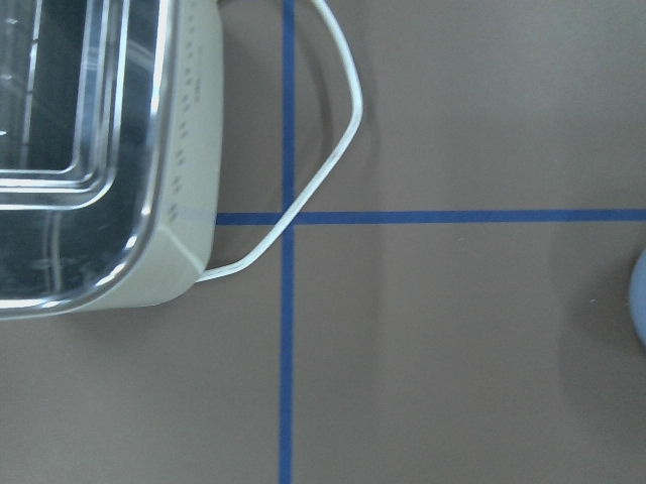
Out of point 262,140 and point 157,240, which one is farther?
point 262,140

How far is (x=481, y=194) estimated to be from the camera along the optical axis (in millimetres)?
386

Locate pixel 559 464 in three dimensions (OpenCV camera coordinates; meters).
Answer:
(0.188, 0.175, 0.371)

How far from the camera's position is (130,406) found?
351 mm

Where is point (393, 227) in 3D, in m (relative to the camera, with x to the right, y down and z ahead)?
(0.057, -0.013, 0.378)

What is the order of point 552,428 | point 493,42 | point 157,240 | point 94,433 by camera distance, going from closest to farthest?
point 157,240
point 94,433
point 552,428
point 493,42

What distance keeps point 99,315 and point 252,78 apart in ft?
0.727

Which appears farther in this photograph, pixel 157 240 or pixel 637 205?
pixel 637 205

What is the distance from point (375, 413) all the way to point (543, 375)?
0.139 m

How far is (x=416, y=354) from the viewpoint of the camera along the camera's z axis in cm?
37.0

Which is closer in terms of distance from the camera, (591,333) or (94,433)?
(94,433)

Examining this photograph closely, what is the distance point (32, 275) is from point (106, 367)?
196 millimetres

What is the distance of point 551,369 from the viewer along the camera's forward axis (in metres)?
0.377

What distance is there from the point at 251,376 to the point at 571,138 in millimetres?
329

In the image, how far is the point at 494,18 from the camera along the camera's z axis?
40.2cm

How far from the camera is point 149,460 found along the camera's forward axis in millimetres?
349

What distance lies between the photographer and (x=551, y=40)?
404 millimetres

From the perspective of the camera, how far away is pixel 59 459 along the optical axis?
0.344 metres

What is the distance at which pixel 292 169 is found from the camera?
37.7 centimetres

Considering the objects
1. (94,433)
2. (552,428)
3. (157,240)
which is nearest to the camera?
(157,240)

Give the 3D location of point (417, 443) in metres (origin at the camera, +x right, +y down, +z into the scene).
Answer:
(0.073, 0.155, 0.364)

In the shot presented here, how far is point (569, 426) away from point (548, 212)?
17.3cm

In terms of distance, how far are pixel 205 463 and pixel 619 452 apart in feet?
1.076
